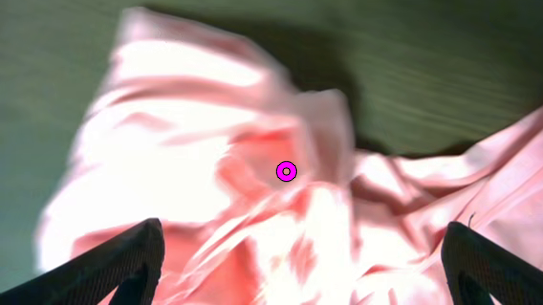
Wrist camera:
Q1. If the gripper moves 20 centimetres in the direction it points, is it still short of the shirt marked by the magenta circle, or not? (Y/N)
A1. N

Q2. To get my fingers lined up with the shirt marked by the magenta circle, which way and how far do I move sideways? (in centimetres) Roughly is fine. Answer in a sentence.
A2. I'd say 1 centimetre left.

